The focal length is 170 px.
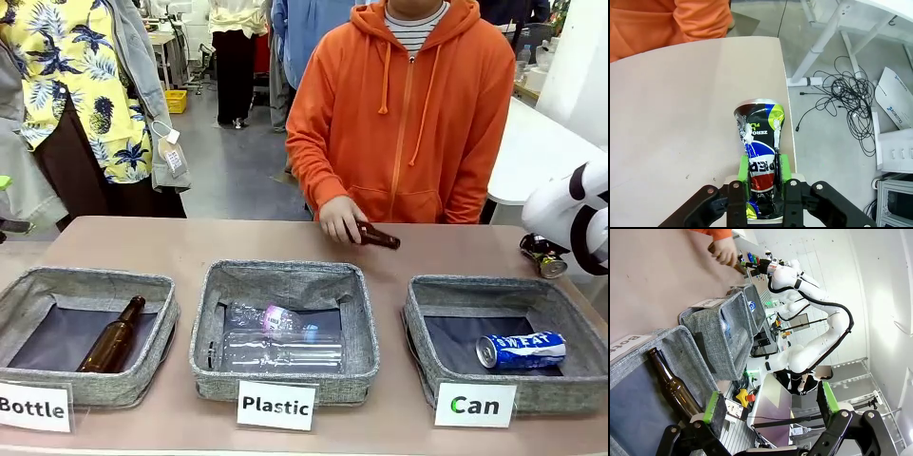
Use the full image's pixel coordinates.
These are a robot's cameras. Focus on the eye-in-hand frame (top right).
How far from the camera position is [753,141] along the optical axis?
0.13m

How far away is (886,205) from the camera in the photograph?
2.903 ft

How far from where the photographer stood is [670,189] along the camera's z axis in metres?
0.17

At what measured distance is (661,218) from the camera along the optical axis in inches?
6.53

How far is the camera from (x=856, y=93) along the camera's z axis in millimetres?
1164

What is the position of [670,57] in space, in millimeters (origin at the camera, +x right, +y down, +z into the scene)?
(-127, -83, 204)

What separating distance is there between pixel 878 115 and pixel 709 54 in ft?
4.52

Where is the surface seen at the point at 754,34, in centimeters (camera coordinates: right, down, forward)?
(-5.4, -63.1, 120.7)

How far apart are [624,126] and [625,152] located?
0.04 meters

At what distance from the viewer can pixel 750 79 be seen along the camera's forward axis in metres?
0.21

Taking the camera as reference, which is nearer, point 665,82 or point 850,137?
point 665,82

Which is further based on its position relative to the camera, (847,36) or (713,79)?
(847,36)

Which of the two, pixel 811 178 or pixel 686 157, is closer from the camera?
pixel 686 157

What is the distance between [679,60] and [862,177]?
1313 mm

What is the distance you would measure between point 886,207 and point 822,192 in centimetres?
134.8

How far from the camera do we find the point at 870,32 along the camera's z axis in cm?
91.6

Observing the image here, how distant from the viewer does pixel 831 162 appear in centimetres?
105.0

